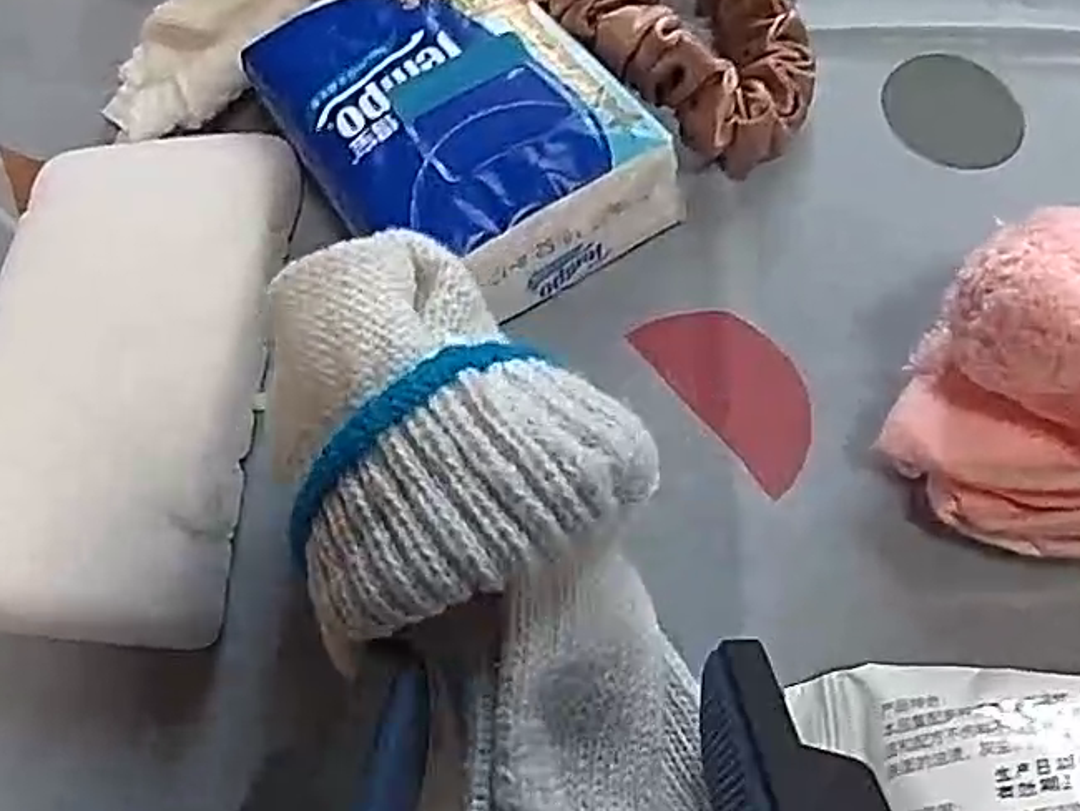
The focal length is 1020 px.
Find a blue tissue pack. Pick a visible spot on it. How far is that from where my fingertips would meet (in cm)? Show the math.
Where the fingertips would meet: pixel (569, 676), depth ≈ 12.9 cm
Blue tissue pack: pixel (462, 133), depth ≈ 17.0 cm
Forward = object depth − fingertip depth = 17.0 − 12.9 = 4.1 cm
Right of the fingertips ≈ -1.8 cm
Down from the fingertips ≈ -8.1 cm
Straight-line distance = √(forward² + right² + down²) = √(4.1² + (-1.8)² + (-8.1)²) = 9.3 cm
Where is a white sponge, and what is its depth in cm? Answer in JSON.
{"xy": [105, 383], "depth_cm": 16.4}
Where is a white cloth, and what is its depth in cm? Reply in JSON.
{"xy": [206, 40], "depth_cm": 20.5}
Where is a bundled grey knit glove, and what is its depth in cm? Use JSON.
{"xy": [487, 516], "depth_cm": 10.5}
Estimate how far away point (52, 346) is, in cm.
16.9
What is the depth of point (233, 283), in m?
0.173
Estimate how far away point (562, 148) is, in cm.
16.8
